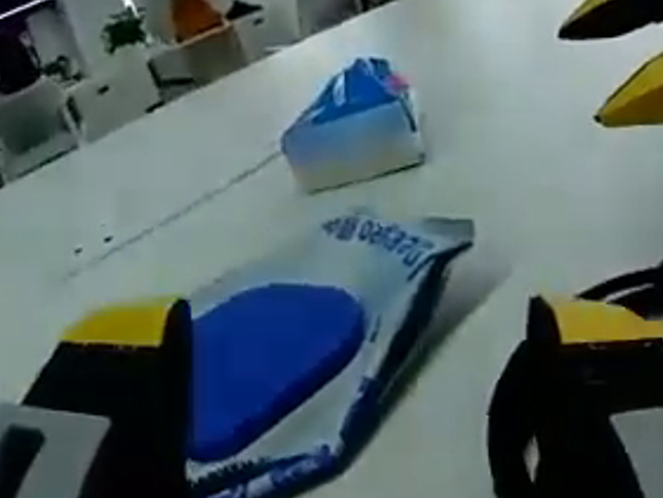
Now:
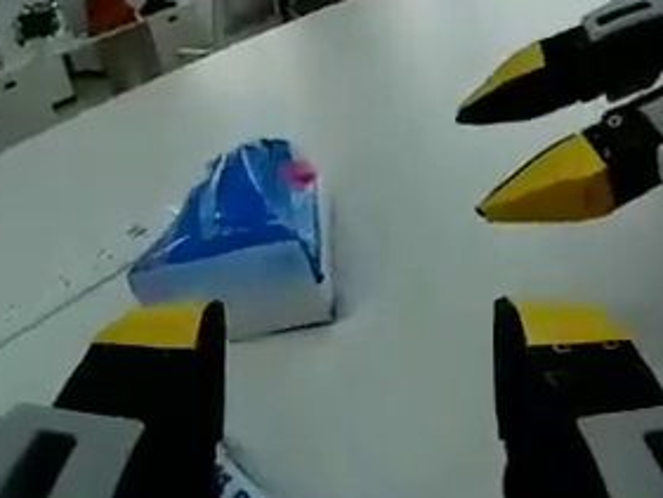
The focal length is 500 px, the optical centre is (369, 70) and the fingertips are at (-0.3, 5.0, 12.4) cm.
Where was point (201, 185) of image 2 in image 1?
[332, 85]
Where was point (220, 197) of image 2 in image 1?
[347, 84]
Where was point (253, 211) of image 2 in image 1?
[373, 89]
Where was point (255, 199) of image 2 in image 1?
[374, 83]
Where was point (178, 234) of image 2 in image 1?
[318, 106]
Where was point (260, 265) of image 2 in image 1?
[375, 124]
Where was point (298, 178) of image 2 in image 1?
[398, 85]
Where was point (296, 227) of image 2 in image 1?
[401, 97]
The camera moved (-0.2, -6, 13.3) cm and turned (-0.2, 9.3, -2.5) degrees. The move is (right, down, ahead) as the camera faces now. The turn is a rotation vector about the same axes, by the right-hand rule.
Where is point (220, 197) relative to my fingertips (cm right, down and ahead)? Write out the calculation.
In image 1: (347, 84)
Lens distortion: small
Corrected for the turn = (347, 84) rotated by (0.2, -9.3, 2.5) degrees = (264, 80)
Disparity in y = 80 - 197 = -117 px
Pixels from centre = 80 - 70 = 10 px
Depth = (focal length · move down - pixels from centre · move ahead) / disparity = (500 · (-6) - 10 · 13.3) / (-117) = (-3000 - 133) / (-117) = -3133 / (-117) = 26.8 cm
Right of the camera ≈ -8.4 cm
Down from the camera ≈ 7.2 cm
From the fingertips = (right, down, depth) - fingertips = (-8.4, 7.2, 26.8) - (-0.3, 5.0, 12.4) = (-8.1, 2.2, 14.4) cm
Between the fingers? no
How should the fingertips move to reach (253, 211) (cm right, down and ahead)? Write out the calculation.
In image 1: (373, 89)
Lens distortion: small
Corrected for the turn = (373, 89) rotated by (0.2, -9.3, 2.5) degrees = (290, 86)
Disparity in y = 86 - 211 = -125 px
Pixels from centre = 86 - 70 = 16 px
Depth = (focal length · move down - pixels from centre · move ahead) / disparity = (500 · (-6) - 16 · 13.3) / (-125) = (-3000 - 212.8) / (-125) = -3212.8 / (-125) = 25.7 cm
Right of the camera ≈ -6.2 cm
Down from the camera ≈ 7.6 cm
From the fingertips = (right, down, depth) - fingertips = (-6.2, 7.6, 25.7) - (-0.3, 5.0, 12.4) = (-5.9, 2.6, 13.3) cm
Between the fingers? no
